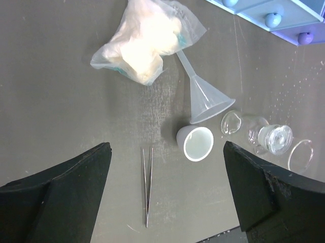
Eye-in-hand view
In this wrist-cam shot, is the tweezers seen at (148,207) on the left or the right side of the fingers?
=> Left, no doubt.
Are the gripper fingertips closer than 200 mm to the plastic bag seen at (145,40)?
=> Yes
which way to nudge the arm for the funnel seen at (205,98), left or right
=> The answer is right.
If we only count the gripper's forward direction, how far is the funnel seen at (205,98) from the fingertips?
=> Looks like 98 mm.
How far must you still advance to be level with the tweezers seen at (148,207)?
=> Something like 8 mm.
